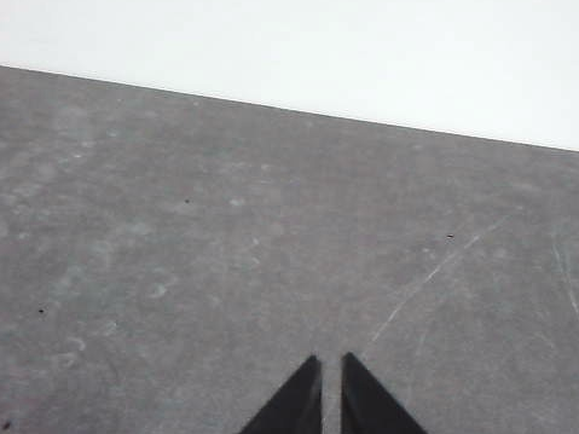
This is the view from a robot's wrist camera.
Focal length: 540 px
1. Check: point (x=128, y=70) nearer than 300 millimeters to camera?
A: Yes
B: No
B: No
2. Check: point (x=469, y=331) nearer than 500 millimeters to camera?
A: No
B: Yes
B: Yes
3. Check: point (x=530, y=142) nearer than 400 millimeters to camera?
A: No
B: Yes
A: No
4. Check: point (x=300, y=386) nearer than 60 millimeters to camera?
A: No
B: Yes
A: No
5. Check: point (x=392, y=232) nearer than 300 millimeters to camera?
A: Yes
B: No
B: No
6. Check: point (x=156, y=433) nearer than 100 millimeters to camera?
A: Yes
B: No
B: No
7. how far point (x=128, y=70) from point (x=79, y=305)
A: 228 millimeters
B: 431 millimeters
B: 431 millimeters
